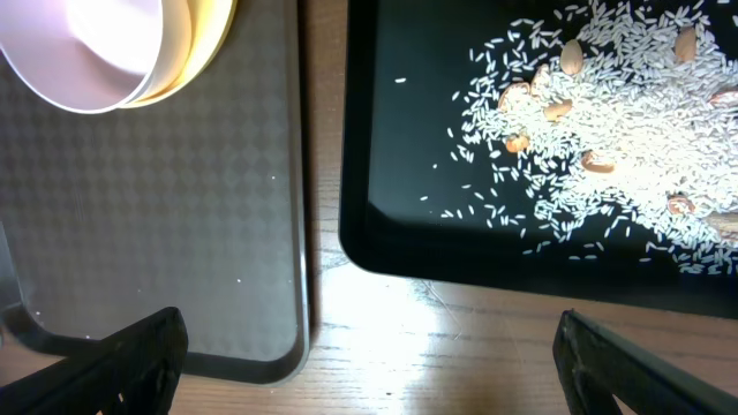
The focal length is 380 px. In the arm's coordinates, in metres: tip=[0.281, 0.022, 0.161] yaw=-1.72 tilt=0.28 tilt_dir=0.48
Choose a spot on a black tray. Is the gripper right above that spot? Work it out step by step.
Black tray: at (392, 173)
Spot straight below the gripper: (407, 207)
Offset right in the image ≈ -0.011 m
Offset up in the image ≈ 0.024 m
Image right, in the arm's axes = (cos(yaw), sin(yaw)) = (cos(-1.72), sin(-1.72)) = (-0.149, -0.989)
Image up, in the arm's axes = (-sin(yaw), cos(yaw)) = (0.989, -0.149)
Move = offset right * image right + offset up * image up = -0.011 * (-0.149, -0.989) + 0.024 * (0.989, -0.149) = (0.025, 0.007) m
Target = tip + move = (0.281, 0.022) + (0.025, 0.007) = (0.306, 0.029) m
Length of the move = sqrt(0.025^2 + 0.007^2) = 0.026 m
Lined up (within 0.02 m)? 0.026 >= 0.02, so no
